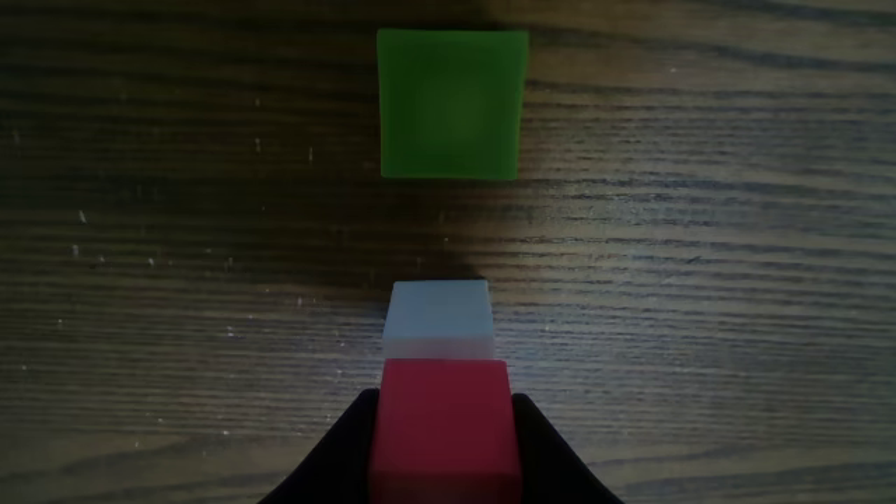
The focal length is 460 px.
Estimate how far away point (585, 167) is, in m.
0.111
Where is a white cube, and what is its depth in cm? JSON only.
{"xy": [437, 321], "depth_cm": 10.6}
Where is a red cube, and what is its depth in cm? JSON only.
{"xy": [437, 447], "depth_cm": 7.6}
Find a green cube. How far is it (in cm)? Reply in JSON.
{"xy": [454, 102], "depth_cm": 8.1}
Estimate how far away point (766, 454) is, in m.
0.150
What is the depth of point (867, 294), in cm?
12.5
